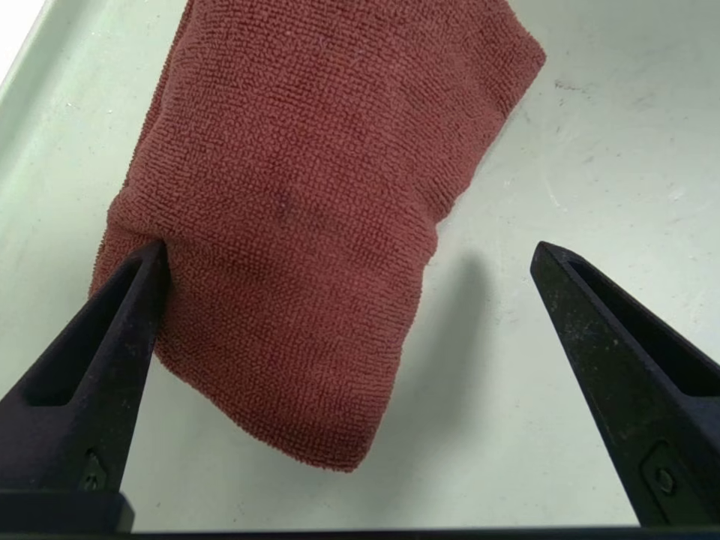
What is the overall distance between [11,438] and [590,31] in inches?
6.91

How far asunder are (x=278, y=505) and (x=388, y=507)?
0.036 m

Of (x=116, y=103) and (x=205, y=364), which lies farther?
(x=116, y=103)

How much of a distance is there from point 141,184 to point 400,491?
12.2 cm

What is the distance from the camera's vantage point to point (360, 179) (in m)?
0.100

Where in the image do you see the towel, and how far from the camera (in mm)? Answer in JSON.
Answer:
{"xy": [305, 217], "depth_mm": 97}

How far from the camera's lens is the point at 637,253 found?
0.501ft

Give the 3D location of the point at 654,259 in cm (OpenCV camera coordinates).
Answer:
(8.8, -0.3, 15.3)

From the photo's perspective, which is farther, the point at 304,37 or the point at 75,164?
the point at 75,164

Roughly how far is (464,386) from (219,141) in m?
0.106

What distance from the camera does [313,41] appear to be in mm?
94

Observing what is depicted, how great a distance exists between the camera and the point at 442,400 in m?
0.156

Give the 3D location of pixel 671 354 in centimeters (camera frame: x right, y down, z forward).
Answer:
(5.4, 1.5, 8.9)

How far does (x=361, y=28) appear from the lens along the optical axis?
95mm

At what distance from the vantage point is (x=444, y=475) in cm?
15.7

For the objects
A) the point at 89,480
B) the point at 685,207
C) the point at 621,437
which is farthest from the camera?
the point at 685,207

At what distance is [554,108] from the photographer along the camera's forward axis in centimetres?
15.2

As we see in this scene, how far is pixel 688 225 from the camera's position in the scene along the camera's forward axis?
0.152 m
